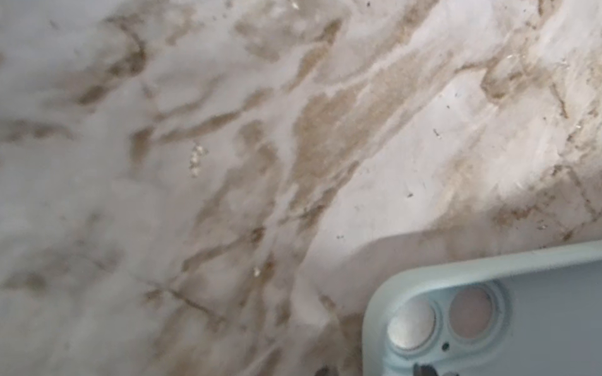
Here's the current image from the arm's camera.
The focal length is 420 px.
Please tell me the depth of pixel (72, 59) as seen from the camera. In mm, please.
Maybe 95 mm.
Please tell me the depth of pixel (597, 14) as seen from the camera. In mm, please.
Maybe 111 mm.
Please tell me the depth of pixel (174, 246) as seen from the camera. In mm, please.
Maybe 102 mm.
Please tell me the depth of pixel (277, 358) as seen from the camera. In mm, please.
Maybe 108 mm.
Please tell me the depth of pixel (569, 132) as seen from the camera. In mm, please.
Maybe 113 mm.
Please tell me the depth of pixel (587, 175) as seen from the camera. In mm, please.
Maybe 115 mm.
